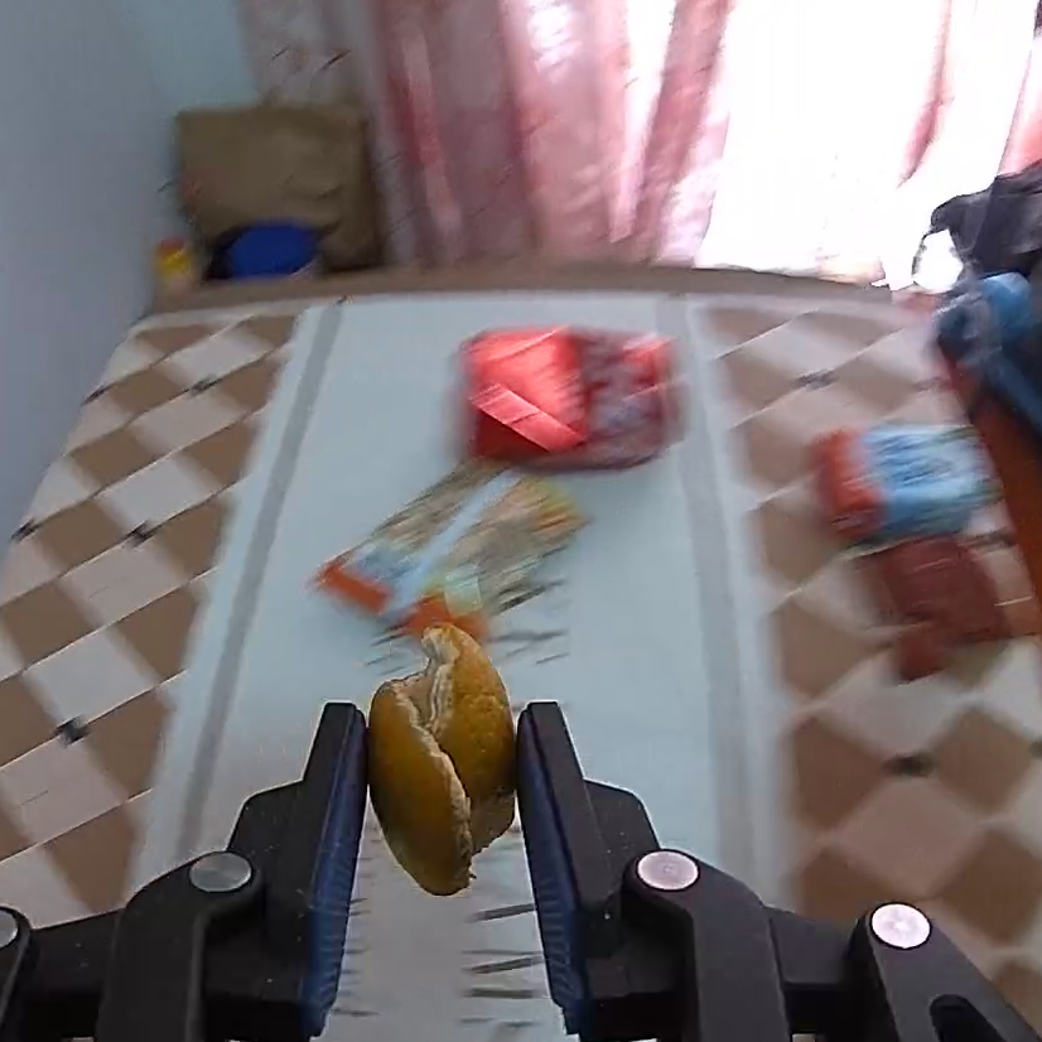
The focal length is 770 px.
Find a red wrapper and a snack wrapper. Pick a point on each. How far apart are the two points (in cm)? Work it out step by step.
Red wrapper: at (554, 399), depth ≈ 37.3 cm
Snack wrapper: at (463, 551), depth ≈ 34.7 cm
Gap in the image plane ≈ 8.7 cm
Depth gap = 37.3 - 34.7 = 2.6 cm
Total distance = sqrt(gap in the image plane^2 + depth gap^2) = sqrt(8.7^2 + 2.6^2) = 9.1 cm
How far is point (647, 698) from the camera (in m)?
0.32
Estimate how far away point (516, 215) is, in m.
0.96
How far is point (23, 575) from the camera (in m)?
0.41
